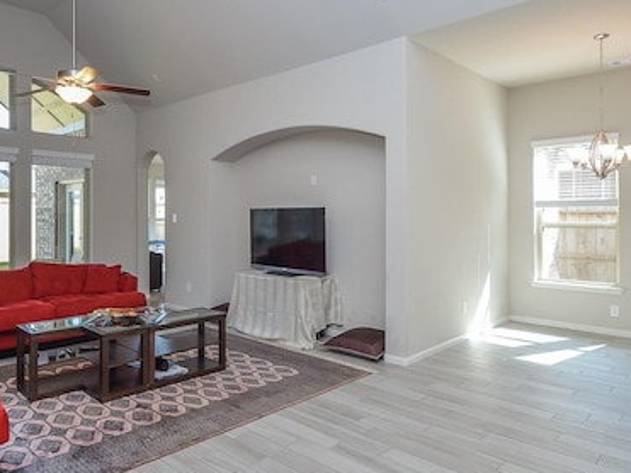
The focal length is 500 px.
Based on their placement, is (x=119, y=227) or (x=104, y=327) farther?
(x=119, y=227)

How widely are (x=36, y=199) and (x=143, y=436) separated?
518cm

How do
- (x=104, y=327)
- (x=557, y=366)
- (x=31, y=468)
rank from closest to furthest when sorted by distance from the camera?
1. (x=31, y=468)
2. (x=104, y=327)
3. (x=557, y=366)

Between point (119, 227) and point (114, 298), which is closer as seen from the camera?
point (114, 298)

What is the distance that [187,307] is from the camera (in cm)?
746

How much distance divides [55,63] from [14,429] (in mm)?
5776

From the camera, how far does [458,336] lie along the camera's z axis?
600 centimetres

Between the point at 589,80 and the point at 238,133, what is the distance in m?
4.45

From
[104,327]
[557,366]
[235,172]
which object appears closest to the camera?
[104,327]

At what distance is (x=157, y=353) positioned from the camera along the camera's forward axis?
444cm

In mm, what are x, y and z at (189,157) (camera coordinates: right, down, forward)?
(-1895, -1190, 7304)

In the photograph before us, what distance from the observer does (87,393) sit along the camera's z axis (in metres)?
4.04

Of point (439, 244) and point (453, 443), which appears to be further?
point (439, 244)

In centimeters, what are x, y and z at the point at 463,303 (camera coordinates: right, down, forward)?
(167, 75, 609)

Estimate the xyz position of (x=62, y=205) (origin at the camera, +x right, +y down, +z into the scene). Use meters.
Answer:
(-4.02, -0.50, 7.60)

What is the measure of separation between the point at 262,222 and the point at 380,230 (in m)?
1.59

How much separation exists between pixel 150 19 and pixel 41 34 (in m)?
2.32

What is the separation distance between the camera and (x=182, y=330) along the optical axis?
18.6ft

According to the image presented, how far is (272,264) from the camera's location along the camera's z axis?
21.6 ft

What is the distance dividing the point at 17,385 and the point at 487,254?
5334 millimetres

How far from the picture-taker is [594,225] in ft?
21.9

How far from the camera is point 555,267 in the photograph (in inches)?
277

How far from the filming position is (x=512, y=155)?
23.3 ft
